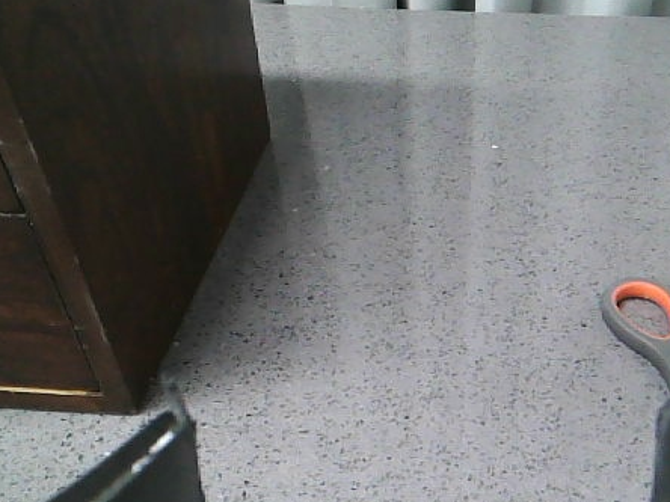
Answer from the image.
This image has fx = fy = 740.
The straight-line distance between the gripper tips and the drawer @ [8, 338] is 26.2 centimeters.
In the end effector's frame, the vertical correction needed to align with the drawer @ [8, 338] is 7.1 centimeters down.
